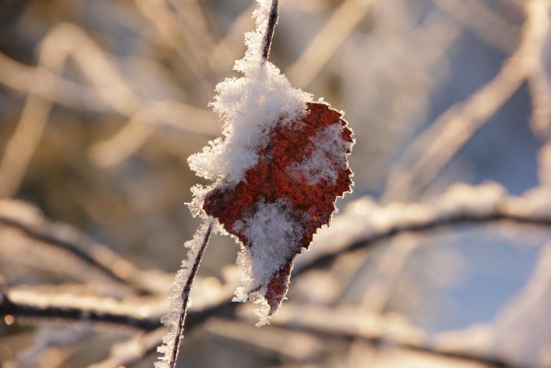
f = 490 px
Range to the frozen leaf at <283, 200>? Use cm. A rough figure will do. 9 centimeters
